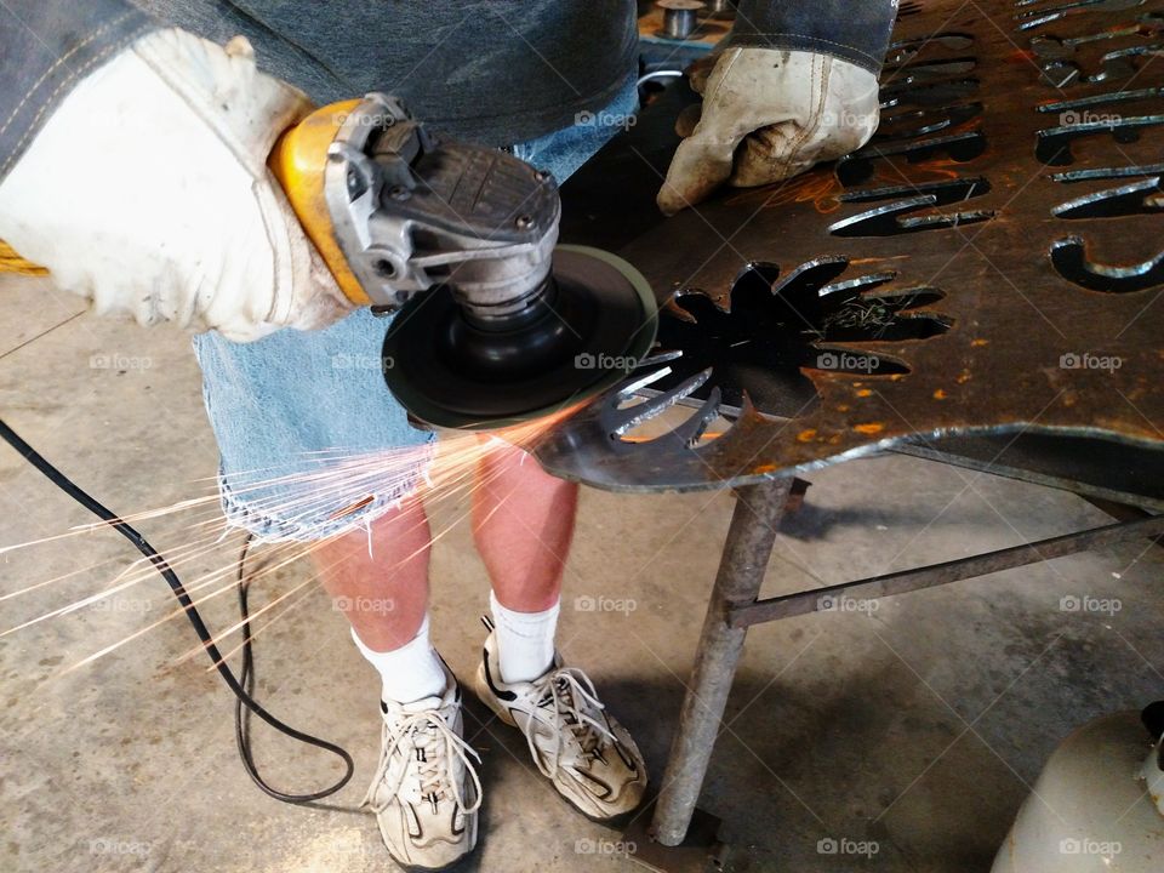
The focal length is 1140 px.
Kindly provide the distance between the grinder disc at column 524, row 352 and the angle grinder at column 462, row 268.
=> About 5.2 cm.
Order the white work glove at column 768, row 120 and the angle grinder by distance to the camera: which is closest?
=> the angle grinder
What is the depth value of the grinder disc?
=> Somewhere near 52.8 cm.
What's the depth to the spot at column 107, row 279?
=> About 47.3 cm from the camera.
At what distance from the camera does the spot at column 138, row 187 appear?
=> Approximately 46.2 cm.
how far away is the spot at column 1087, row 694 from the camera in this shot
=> It's roughly 91.7 cm from the lens.
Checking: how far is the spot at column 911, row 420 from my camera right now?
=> About 51.2 cm.
